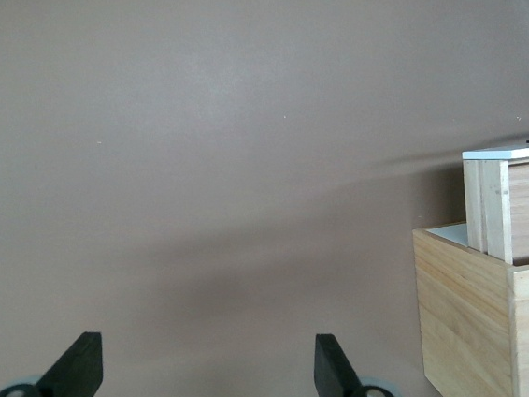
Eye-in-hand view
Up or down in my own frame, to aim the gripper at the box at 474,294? down
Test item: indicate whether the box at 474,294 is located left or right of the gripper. right
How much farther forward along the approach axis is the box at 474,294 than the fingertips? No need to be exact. approximately 28cm
